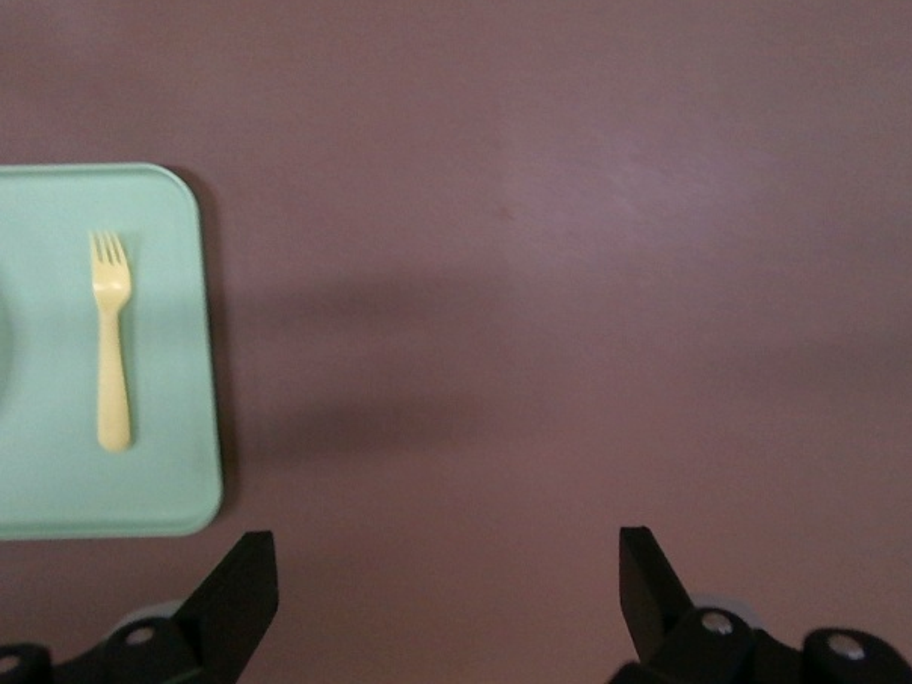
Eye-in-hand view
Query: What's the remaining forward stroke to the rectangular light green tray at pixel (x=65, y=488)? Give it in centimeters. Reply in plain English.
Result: To be level with the rectangular light green tray at pixel (x=65, y=488), the gripper must still advance 25.7 cm.
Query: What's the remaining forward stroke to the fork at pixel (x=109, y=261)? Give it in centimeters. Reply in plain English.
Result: To be level with the fork at pixel (x=109, y=261), the gripper must still advance 25.3 cm.
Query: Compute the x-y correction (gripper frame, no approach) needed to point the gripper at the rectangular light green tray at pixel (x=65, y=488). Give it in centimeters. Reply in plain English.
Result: To line the gripper up with the rectangular light green tray at pixel (x=65, y=488) in its own frame, it should move 29.8 cm left and 9.2 cm down.
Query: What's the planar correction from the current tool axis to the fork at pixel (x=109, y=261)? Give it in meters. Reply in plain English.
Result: The alignment correction needed for the fork at pixel (x=109, y=261) in the end effector's frame is 0.250 m left and 0.075 m up.
